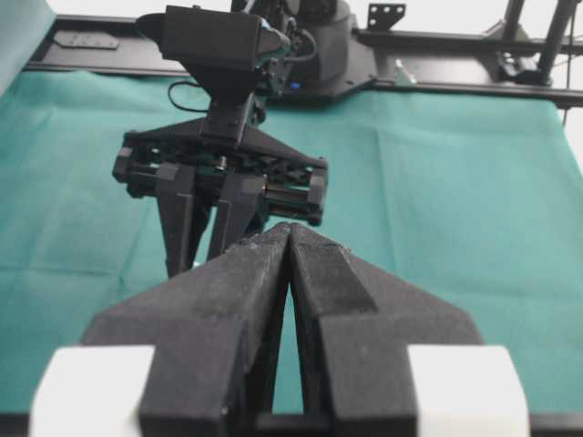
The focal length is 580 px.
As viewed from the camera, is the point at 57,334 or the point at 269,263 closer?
the point at 269,263

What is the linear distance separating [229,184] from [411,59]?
579 mm

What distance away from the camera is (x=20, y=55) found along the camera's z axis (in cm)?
70.2

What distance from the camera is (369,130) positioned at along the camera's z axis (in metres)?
0.668

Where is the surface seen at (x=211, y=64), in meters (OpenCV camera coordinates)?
(-0.037, -0.080, 0.309)

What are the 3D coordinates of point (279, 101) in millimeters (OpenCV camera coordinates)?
(-2, -139, 712)

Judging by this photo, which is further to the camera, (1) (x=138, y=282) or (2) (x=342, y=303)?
(1) (x=138, y=282)

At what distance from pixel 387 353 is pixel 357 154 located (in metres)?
0.588

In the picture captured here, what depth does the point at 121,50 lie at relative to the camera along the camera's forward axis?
2.588ft

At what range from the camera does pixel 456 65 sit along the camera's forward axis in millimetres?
813

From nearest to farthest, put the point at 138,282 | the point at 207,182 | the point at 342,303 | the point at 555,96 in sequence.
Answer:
the point at 342,303 → the point at 207,182 → the point at 138,282 → the point at 555,96

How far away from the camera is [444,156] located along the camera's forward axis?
637 mm

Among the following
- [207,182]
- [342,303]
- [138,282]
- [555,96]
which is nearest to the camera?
[342,303]

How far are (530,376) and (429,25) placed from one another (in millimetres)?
606

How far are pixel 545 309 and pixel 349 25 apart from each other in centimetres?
45.4

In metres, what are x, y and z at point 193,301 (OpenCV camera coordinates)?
(-0.010, 0.010, 0.066)

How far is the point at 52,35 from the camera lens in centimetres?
81.1

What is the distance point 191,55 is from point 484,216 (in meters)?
0.359

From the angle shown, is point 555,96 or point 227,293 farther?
point 555,96

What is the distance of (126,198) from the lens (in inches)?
21.79

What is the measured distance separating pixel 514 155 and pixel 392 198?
173 millimetres

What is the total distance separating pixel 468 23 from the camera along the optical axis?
88.2cm

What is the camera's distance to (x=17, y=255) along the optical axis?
1.604 ft
